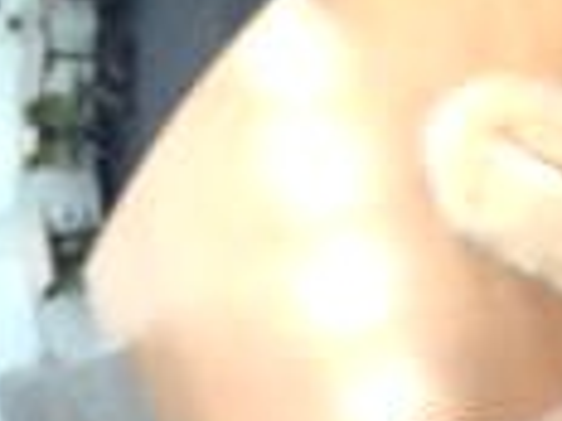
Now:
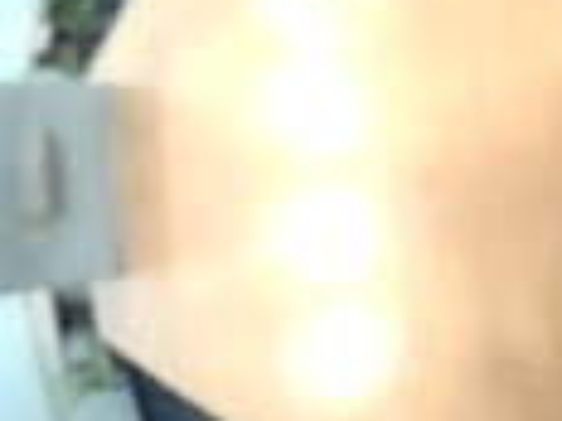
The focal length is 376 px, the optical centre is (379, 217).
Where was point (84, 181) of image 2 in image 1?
out of view
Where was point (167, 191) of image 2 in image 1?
out of view
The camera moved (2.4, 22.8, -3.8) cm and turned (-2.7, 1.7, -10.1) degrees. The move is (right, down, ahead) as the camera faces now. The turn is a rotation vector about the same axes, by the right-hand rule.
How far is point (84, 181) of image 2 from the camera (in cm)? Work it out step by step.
In image 1: out of view, so can't triangulate
Depth by eye ≈ 33.9 cm
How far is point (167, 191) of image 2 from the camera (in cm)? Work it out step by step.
In image 1: out of view, so can't triangulate
Depth by eye ≈ 28.3 cm
